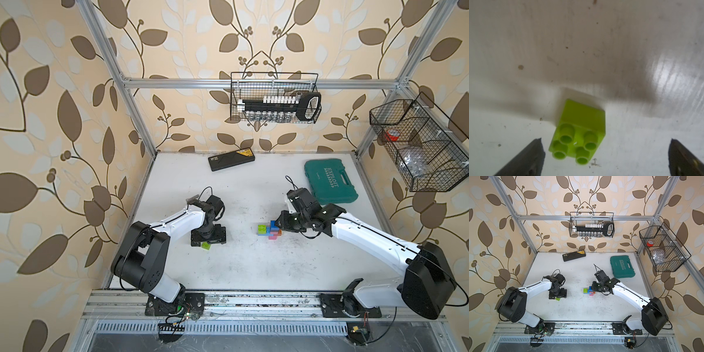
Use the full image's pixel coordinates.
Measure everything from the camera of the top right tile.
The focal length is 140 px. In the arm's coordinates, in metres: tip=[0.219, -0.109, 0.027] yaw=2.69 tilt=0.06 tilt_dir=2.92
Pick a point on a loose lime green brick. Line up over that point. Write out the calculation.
Loose lime green brick: pixel (579, 135)
Spot straight below the gripper: (604, 123)
Error right in the picture ≈ -0.016 m
Error up in the picture ≈ 0.011 m (as if seen from straight overhead; perspective puts the point's pixel below the landing spot)
Picture right, in the arm's axes = (cos(yaw), sin(yaw)) = (cos(2.69), sin(2.69)) = (-0.900, 0.436)
Picture up, in the arm's axes = (-sin(yaw), cos(yaw)) = (-0.436, -0.900)
Move = error right * picture right + error up * picture up = -0.016 * (-0.900, 0.436) + 0.011 * (-0.436, -0.900) = (0.010, -0.017) m
Target = tip + move = (0.219, -0.109) + (0.010, -0.017) = (0.229, -0.126) m
Distance to move = sqrt(0.010^2 + (-0.017)^2) = 0.01972 m
Lined up to begin with (within 0.02 m)? 0.01972 < 0.02, so yes
